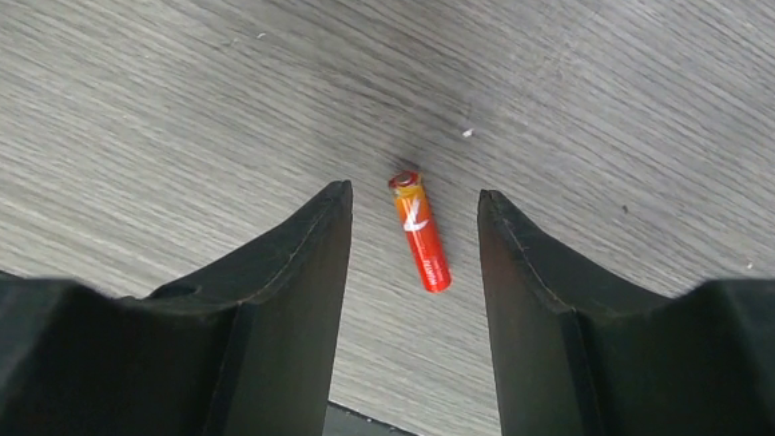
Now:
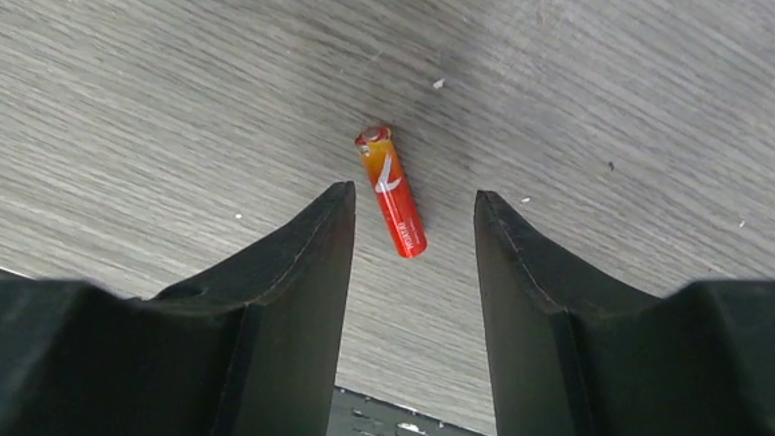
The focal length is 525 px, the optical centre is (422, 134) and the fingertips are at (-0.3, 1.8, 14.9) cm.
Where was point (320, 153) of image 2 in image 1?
[358, 193]
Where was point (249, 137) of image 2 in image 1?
[295, 178]
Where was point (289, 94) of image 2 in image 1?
[333, 140]
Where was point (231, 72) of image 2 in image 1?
[283, 120]
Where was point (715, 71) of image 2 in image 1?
[720, 124]
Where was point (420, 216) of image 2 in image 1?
[446, 253]
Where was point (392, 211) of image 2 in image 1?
[419, 248]
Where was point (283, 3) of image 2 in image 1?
[333, 61]
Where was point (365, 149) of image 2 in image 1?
[396, 192]
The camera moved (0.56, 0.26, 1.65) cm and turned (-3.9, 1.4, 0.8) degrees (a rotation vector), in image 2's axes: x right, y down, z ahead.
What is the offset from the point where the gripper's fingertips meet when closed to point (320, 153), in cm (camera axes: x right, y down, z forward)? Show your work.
Same point in image 1: (358, 193)
Lens distortion: small
With the camera's turn undone = (358, 193) rotated by (3.9, -1.4, -0.8) degrees = (346, 158)
Shift in x = 346 − 320 = 26 px
Pixels from centre = 346 − 422 = -76 px
Depth = (focal length × move right − pixels from centre × move ahead) / shift = (525 × 0.56 − (-76) × 1.65) / 26 = (294 − (-125.4)) / 26 = 419.4 / 26 = 16.1 cm
Right of the camera = (x − centre x) × depth / focal length = (320 − 422) × 16.1 / 525 = -3.1 cm
Down from the camera = (y − centre y) × depth / focal length = (153 − 134) × 16.1 / 525 = 0.6 cm
Offset = (right, down, depth) − fingertips = (-3.1, 0.6, 16.1) − (-0.3, 1.8, 14.9) = (-2.8, -1.2, 1.2) cm
Would closing now pinch that exact spot? no
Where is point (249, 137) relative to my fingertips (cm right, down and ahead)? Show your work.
Same point in image 1: (295, 178)
Lens distortion: small
With the camera's turn undone = (295, 178) rotated by (3.9, -1.4, -0.8) degrees = (282, 144)
Shift in x = 282 − 249 = 33 px
Pixels from centre = 282 − 422 = -140 px
Depth = (focal length × move right − pixels from centre × move ahead) / shift = (525 × 0.56 − (-140) × 1.65) / 33 = (294 − (-231)) / 33 = 525 / 33 = 15.9 cm
Right of the camera = (x − centre x) × depth / focal length = (249 − 422) × 15.9 / 525 = -5.2 cm
Down from the camera = (y − centre y) × depth / focal length = (137 − 134) × 15.9 / 525 = 0.1 cm
Offset = (right, down, depth) − fingertips = (-5.2, 0.1, 15.9) − (-0.3, 1.8, 14.9) = (-4.9, -1.7, 1.0) cm
Would closing now pinch that exact spot? no
